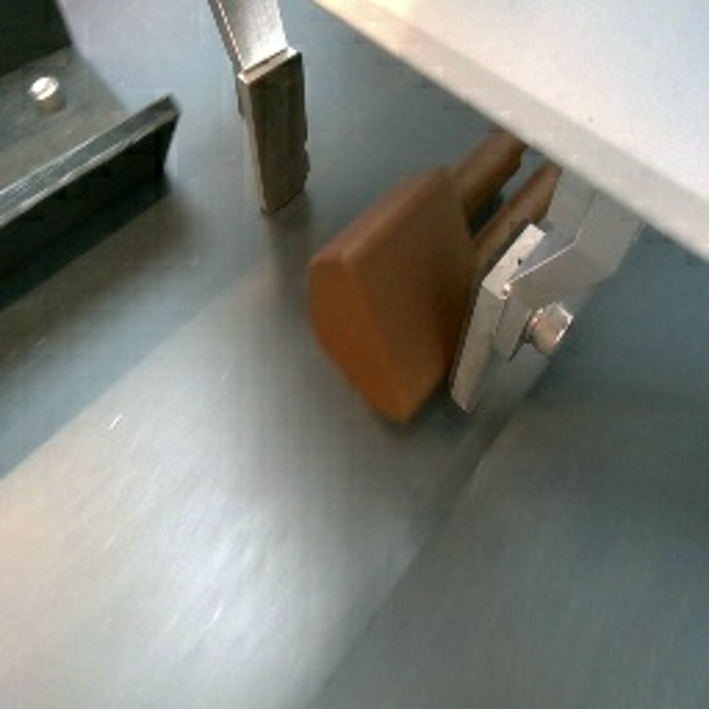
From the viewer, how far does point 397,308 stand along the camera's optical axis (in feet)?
0.372

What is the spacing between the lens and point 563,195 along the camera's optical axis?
88 millimetres

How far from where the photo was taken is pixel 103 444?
127 millimetres

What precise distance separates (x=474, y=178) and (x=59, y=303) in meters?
0.141

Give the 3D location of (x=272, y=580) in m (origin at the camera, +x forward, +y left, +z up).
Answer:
(0.115, 0.020, -0.045)

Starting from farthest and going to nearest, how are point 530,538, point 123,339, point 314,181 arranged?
point 314,181
point 123,339
point 530,538

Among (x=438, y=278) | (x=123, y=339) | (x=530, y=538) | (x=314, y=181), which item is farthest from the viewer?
(x=314, y=181)

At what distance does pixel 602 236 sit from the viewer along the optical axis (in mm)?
83

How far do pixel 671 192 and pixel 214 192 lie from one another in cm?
15.1

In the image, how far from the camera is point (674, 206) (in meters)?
0.060

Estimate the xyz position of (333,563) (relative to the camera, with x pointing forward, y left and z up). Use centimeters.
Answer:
(11.7, 0.3, -4.3)

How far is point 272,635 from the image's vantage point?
10.9cm

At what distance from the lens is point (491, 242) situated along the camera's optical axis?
5.51 inches

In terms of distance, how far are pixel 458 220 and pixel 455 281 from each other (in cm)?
1.3

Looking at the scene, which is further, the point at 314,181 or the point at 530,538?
the point at 314,181

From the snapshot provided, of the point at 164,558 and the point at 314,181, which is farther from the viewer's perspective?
the point at 314,181

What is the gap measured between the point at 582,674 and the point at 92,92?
221 mm

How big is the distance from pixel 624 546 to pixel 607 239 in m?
0.045

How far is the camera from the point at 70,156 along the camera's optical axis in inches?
4.79

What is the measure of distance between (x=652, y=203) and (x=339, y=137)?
0.476 feet

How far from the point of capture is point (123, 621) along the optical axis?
0.109 meters

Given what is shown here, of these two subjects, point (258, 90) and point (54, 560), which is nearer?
point (54, 560)

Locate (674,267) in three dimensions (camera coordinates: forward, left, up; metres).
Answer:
(0.136, -0.104, 0.021)
